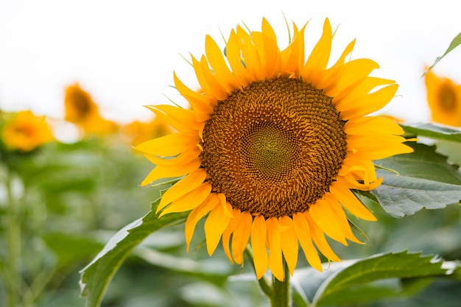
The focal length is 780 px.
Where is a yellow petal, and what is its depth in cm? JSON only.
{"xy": [259, 245], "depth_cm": 67.8}
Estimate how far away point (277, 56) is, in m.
0.668
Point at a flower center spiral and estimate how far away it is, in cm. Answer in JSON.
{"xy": [274, 146], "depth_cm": 72.1}
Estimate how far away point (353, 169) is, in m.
0.658
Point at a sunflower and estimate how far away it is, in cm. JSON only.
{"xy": [273, 146], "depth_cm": 72.1}
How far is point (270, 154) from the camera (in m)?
0.717
